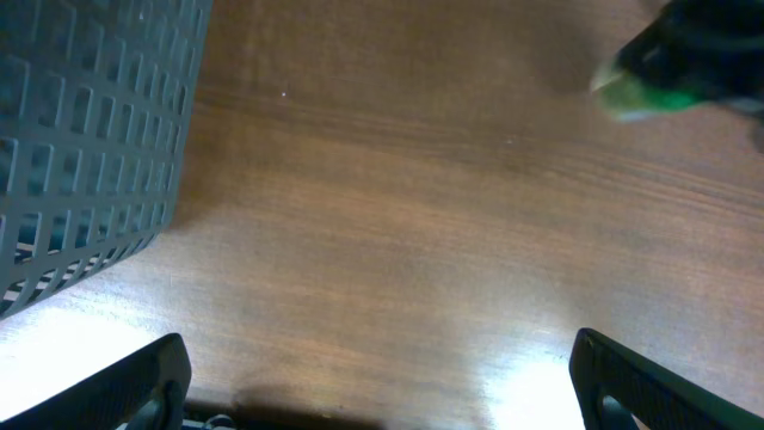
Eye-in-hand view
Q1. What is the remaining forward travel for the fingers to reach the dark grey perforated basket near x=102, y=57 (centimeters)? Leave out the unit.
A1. 17.6

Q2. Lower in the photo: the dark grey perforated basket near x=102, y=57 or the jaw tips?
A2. the jaw tips

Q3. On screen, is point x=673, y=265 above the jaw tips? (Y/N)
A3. Y

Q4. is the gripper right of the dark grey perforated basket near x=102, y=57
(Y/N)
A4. Y

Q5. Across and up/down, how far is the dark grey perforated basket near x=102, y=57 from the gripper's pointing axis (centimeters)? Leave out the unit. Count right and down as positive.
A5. -16.8, -5.6

